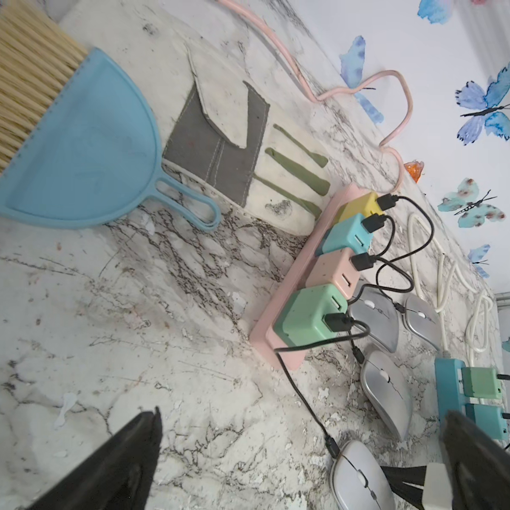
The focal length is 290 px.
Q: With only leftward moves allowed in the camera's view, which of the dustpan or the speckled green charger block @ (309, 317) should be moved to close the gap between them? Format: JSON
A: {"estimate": "the speckled green charger block"}
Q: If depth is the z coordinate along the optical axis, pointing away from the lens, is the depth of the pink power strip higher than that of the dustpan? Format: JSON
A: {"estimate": "yes"}
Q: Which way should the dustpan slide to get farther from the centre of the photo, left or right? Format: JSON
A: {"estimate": "left"}
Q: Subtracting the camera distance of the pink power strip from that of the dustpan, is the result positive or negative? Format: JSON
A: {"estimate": "negative"}
